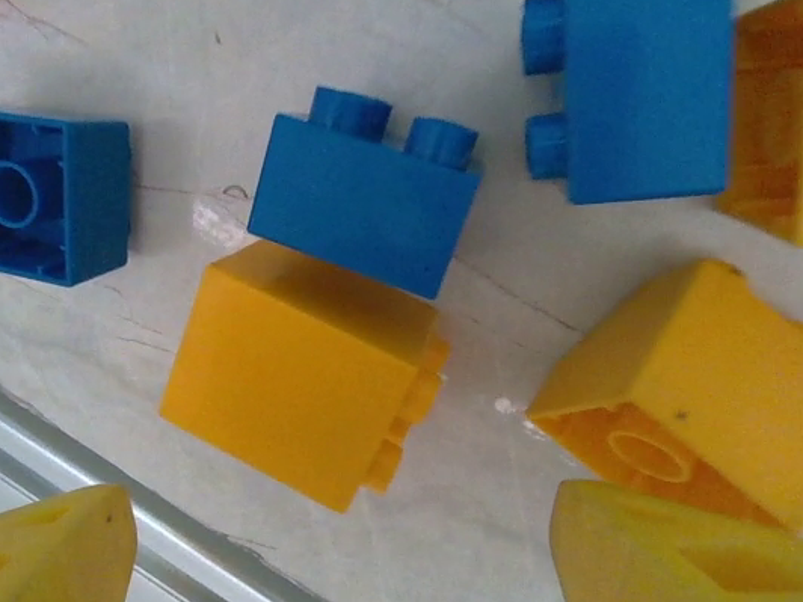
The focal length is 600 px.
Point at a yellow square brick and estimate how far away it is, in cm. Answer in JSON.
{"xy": [301, 370], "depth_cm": 9.8}
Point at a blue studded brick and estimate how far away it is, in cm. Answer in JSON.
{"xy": [361, 215], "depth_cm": 8.9}
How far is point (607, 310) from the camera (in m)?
0.111
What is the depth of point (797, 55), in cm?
8.0
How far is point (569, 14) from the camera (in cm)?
7.4
